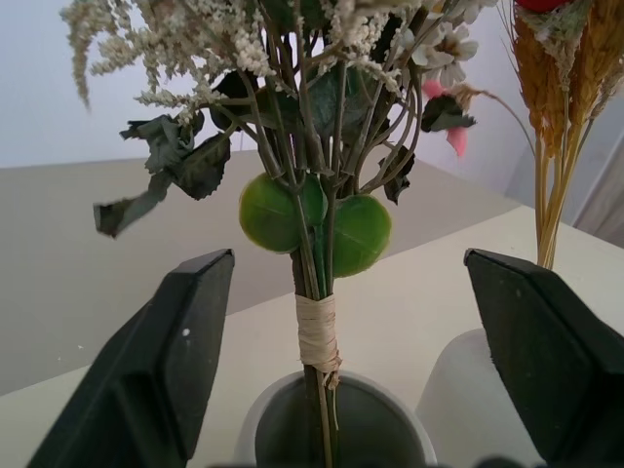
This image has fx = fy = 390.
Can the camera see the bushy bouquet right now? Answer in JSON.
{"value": true}
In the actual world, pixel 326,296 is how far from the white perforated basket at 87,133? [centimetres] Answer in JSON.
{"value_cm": null}
